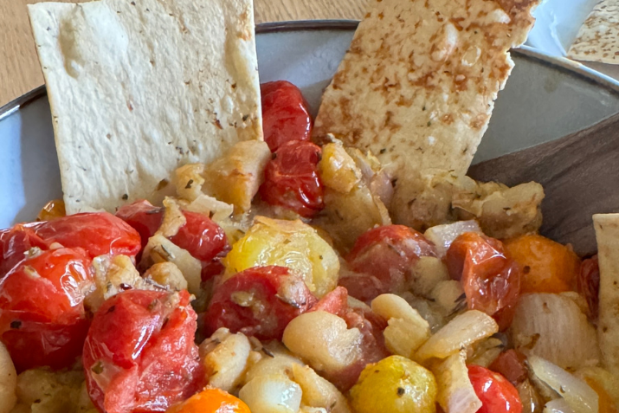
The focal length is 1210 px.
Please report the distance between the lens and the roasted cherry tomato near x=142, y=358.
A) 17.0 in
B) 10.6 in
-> B
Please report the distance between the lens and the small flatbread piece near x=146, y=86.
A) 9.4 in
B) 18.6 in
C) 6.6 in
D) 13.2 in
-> D
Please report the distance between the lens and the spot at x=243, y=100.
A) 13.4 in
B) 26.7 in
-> A
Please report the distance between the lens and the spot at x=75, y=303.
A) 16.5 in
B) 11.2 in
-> B
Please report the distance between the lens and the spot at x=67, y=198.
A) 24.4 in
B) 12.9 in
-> B
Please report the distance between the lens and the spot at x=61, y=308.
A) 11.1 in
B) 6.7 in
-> A
